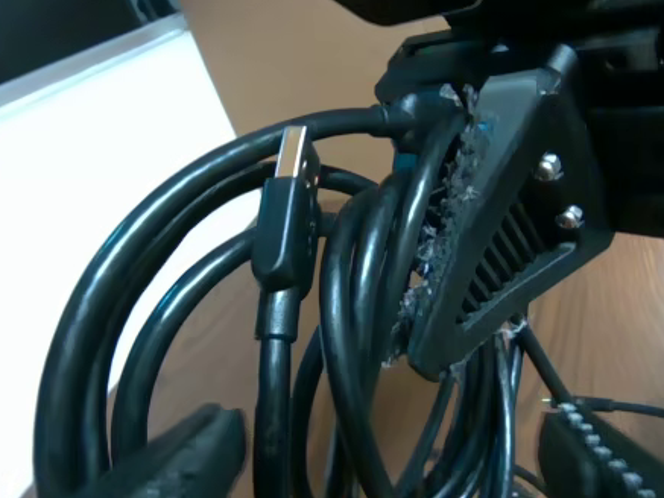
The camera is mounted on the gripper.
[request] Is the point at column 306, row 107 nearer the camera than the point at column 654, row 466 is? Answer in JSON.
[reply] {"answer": false}
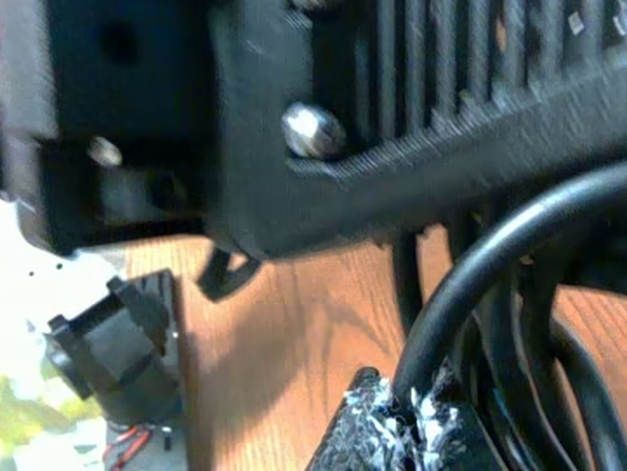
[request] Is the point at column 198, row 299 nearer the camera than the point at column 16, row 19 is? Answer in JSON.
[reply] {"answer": false}
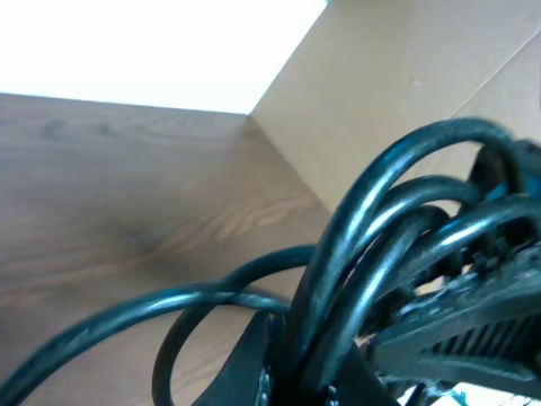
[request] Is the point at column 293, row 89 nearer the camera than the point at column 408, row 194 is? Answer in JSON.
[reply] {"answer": false}
